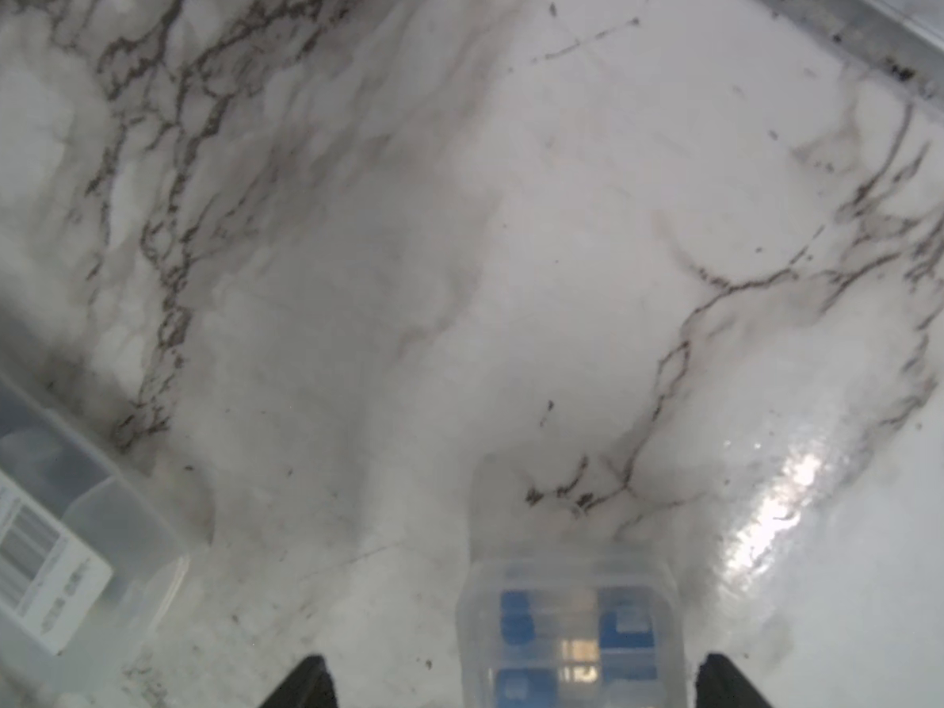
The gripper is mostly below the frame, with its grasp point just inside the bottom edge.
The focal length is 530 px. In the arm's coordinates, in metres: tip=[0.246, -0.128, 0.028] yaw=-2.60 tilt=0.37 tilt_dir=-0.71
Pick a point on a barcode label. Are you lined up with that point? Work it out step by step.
Barcode label: at (29, 542)
Where the gripper would land: (533, 639)
Gap right in the image ≈ -0.100 m
Gap up in the image ≈ 0.022 m
Image right, in the arm's axes = (cos(yaw), sin(yaw)) = (cos(-2.60), sin(-2.60)) = (-0.857, -0.516)
Image up, in the arm's axes = (-sin(yaw), cos(yaw)) = (0.516, -0.857)
Move = gap right × image right + gap up × image up = -0.100 × (-0.857, -0.516) + 0.022 × (0.516, -0.857) = (0.097, 0.033) m
Target = tip + move = (0.246, -0.128) + (0.097, 0.033) = (0.343, -0.095) m
Distance to move = √(0.097² + 0.033²) = 0.102 m
Lined up (within 0.02 m)? 0.102 ≥ 0.02, so no
